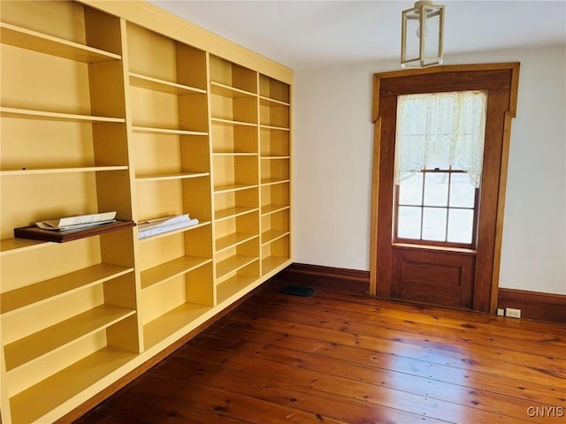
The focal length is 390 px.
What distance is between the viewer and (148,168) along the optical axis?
108 inches

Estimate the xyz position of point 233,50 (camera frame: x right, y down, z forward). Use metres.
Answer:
(-0.40, -1.32, 3.15)

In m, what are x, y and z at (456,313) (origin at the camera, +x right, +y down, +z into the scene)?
(1.70, 0.99, 3.76)

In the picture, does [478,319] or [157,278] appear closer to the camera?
[157,278]

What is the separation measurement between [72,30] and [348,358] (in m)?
2.83

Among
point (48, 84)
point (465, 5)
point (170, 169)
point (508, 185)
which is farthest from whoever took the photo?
point (508, 185)

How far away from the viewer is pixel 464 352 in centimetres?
302

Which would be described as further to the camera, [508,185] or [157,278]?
[508,185]

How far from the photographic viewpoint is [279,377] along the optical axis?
2703 millimetres

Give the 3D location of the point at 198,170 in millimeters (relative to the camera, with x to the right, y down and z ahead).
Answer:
(-651, -317, 2969)

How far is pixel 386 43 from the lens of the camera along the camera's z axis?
3.22 metres

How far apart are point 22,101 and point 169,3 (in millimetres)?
1024

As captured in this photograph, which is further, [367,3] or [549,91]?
[549,91]

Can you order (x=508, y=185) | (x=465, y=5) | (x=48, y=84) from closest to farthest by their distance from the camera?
(x=48, y=84)
(x=465, y=5)
(x=508, y=185)

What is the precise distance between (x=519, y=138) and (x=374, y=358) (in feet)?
7.74

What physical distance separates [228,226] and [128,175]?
1.62 m

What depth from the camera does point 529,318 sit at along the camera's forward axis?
11.8 ft

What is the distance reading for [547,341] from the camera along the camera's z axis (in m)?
3.18

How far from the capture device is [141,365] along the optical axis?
8.66ft

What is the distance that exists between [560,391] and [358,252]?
6.95ft

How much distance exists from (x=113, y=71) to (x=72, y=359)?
168cm

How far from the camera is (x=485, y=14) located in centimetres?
258

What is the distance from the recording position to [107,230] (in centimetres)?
206
